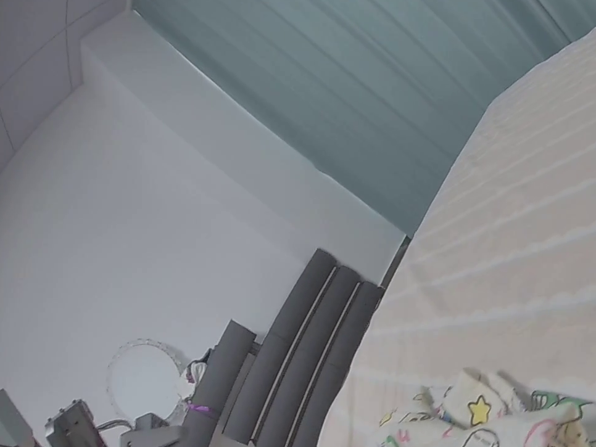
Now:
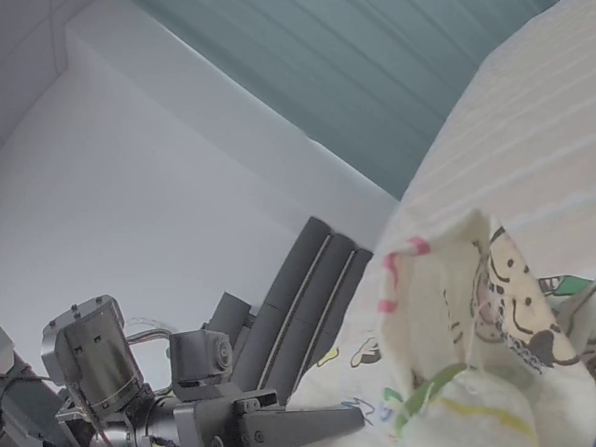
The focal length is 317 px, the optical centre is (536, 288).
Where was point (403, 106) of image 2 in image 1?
[410, 143]
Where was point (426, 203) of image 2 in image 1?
[428, 263]
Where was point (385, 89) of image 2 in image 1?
[393, 127]
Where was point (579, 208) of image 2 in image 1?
[565, 310]
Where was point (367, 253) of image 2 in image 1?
[372, 287]
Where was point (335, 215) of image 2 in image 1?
[342, 247]
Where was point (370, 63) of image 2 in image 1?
[379, 101]
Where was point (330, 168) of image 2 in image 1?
[338, 200]
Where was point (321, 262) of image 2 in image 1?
[327, 293]
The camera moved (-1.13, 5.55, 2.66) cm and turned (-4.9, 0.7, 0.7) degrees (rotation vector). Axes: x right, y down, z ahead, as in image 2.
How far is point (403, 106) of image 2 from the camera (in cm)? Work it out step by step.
Match in image 1: (410, 143)
Lens distortion: too large to triangulate
Depth by eye ~ 153.9 cm
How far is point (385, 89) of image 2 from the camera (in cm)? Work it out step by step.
Match in image 1: (393, 127)
Lens distortion: too large to triangulate
Depth by eye ~ 144.2 cm
